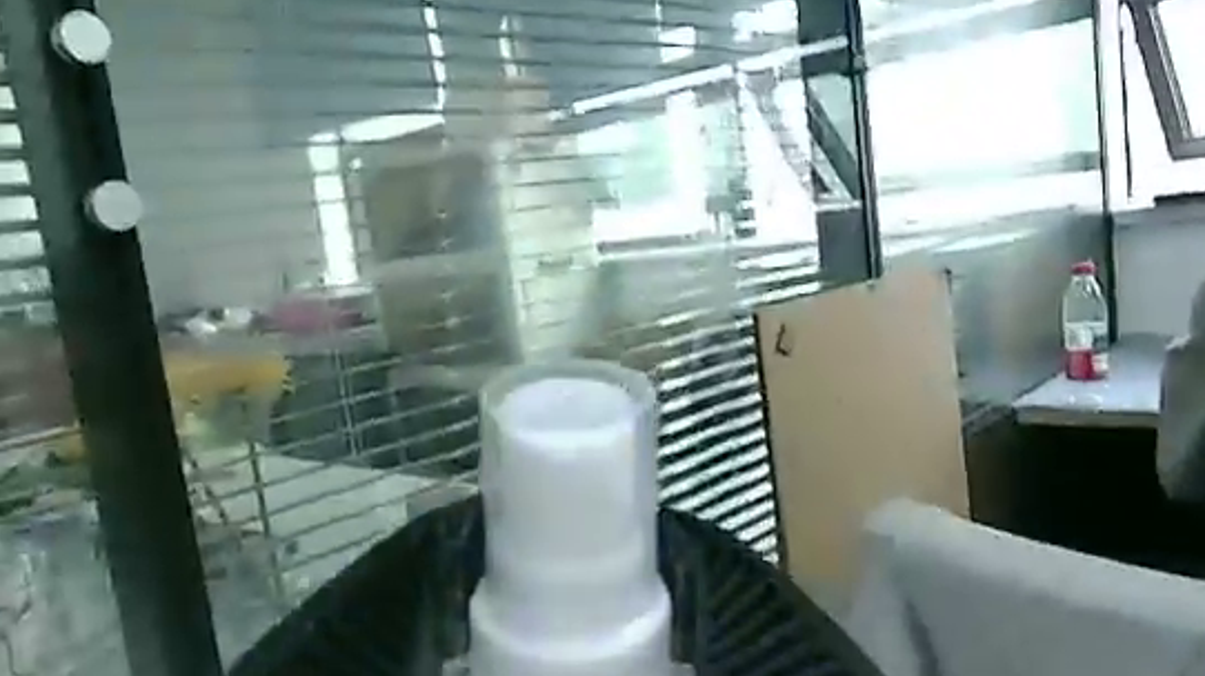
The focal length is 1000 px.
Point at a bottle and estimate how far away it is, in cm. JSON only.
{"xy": [1086, 307], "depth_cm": 169.0}
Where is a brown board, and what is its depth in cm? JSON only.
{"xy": [859, 359], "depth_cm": 123.3}
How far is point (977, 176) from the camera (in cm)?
149.6
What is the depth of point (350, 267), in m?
0.765
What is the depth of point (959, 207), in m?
1.466
